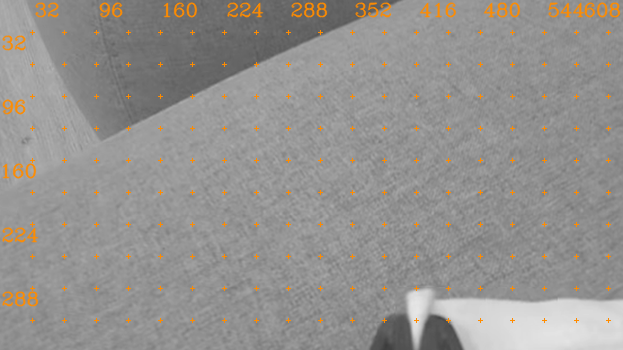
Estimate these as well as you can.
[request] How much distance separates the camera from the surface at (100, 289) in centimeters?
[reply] 14.8
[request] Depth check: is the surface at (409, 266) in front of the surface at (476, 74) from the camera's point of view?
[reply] Yes.
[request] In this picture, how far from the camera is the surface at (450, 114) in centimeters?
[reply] 15.5
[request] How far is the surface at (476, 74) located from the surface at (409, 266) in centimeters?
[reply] 6.6
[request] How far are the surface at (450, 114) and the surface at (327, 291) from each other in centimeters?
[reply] 6.2
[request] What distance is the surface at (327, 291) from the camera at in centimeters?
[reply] 13.0
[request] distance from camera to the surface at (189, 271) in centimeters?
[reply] 14.4
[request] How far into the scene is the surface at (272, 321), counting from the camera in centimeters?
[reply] 12.9
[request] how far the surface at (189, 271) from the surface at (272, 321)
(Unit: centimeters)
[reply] 2.8
